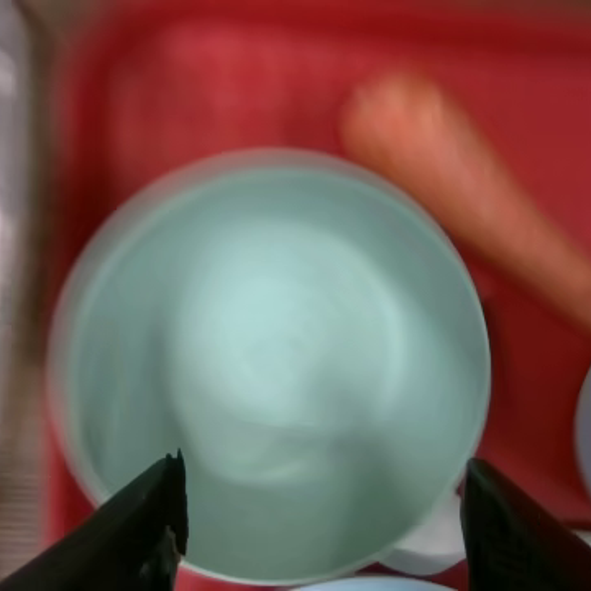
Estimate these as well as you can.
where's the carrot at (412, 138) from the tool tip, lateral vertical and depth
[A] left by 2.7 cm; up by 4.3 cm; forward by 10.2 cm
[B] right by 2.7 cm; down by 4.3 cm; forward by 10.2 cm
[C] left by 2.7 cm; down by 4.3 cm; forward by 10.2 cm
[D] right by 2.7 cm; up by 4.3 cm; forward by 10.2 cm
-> [D]
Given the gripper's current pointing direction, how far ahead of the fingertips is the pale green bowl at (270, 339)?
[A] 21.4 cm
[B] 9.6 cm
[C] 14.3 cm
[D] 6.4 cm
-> [B]
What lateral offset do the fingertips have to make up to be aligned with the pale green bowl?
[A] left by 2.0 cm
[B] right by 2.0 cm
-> [A]
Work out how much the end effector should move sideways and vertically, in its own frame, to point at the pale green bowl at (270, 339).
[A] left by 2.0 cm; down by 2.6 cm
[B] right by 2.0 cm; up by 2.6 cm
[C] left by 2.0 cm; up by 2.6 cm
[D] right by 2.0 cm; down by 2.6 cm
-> [A]
